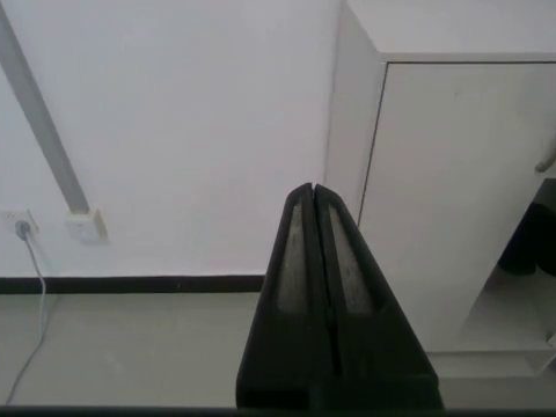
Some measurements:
Is the surface at (291, 125) in front of the surface at (150, 261), as seen from the camera?
=> Yes
What is the depth separation between the surface at (168, 139) and the surface at (22, 357), the farther of the two? Report lengths in centimeters.
=> 20.7 cm
Say the depth of the surface at (528, 96). Report lengths in centimeters.
=> 47.9 cm
Report the depth value at the surface at (429, 66). Report lengths in centimeters.
=> 44.5 cm
What's the depth to the surface at (452, 373)? Report lengths in centimeters.
=> 103.0 cm
